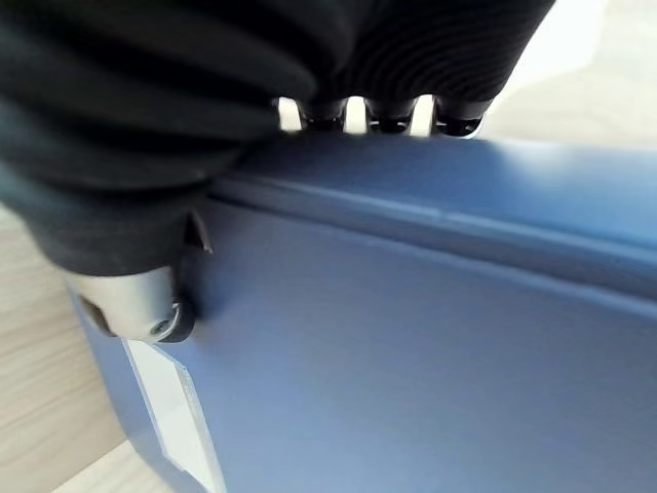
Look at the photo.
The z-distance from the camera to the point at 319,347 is 7.5 cm.
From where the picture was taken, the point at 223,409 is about 11.4 cm away.
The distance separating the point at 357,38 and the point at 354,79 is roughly 1.1 cm.
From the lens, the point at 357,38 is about 5.7 cm away.
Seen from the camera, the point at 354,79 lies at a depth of 6.7 cm.
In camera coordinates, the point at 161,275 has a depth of 7.7 cm.
